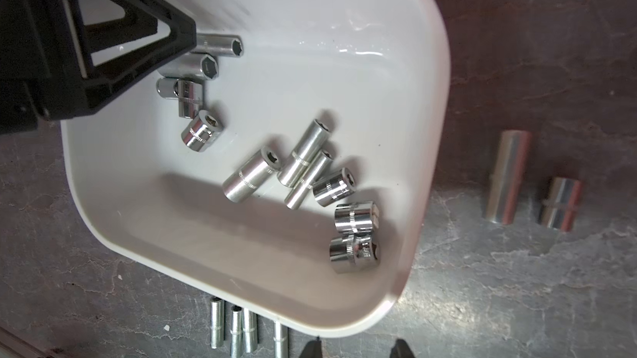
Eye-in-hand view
Question: Based on this photo, what's the distance between the short chrome socket seen at column 204, row 127 and the slim socket seen at column 322, row 160?
Answer: About 4.1 in.

Question: What size is the short chrome socket seen at column 204, row 127 along its longest edge?
Answer: About 1.3 in.

Question: What's the distance to the short chrome socket seen at column 204, row 127 from the camera position?
Answer: About 8.1 in.

